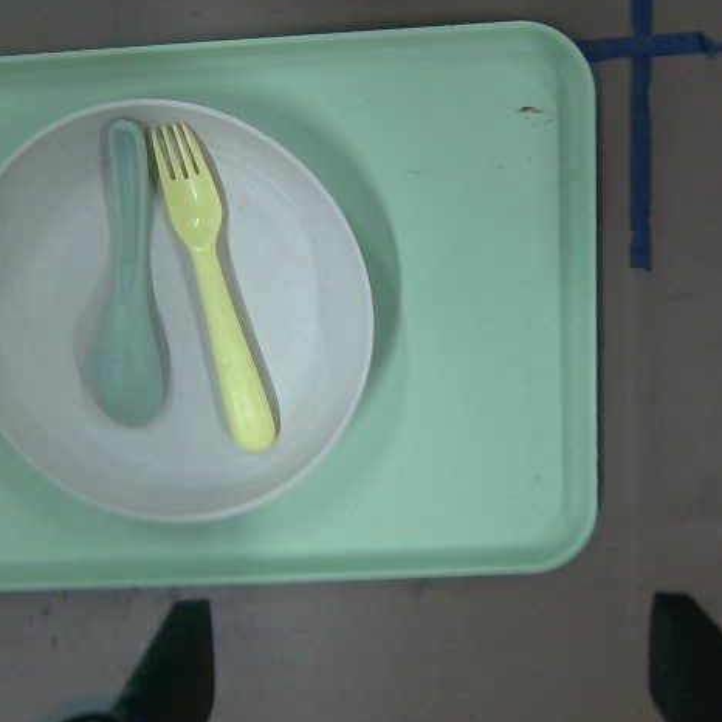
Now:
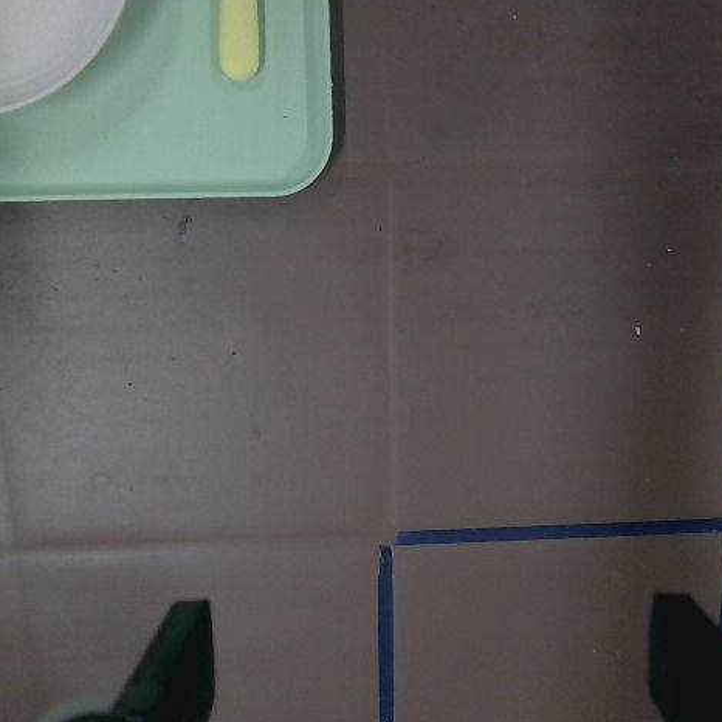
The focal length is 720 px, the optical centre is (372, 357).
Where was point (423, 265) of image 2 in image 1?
hidden
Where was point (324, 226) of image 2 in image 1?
[576, 586]
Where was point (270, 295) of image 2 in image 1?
[514, 656]
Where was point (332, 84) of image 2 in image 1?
[590, 443]
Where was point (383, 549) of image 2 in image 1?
out of view
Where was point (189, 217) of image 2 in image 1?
[428, 581]
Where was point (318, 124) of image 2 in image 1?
[573, 484]
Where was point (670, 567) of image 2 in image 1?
out of view
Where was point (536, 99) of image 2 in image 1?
out of view
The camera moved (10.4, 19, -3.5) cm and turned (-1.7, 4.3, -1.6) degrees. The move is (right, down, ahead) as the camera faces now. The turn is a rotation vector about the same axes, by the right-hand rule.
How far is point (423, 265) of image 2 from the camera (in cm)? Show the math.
Same point in image 1: hidden, so can't triangulate
Depth ~ 43.4 cm
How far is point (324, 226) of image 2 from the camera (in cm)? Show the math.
Same point in image 1: (576, 586)
Lens distortion: small
With the camera's turn undone = (576, 586) rotated by (1.7, -4.3, 1.6) degrees = (511, 564)
Disparity in y = 564 - 226 = 338 px
Pixels from centre = 564 - 357 = 207 px
Depth = (focal length * move down - pixels from centre * move ahead) / disparity = (720 * 19 - 207 * (-3.5)) / 338 = (13680 - (-724.5)) / 338 = 14404.5 / 338 = 42.6 cm
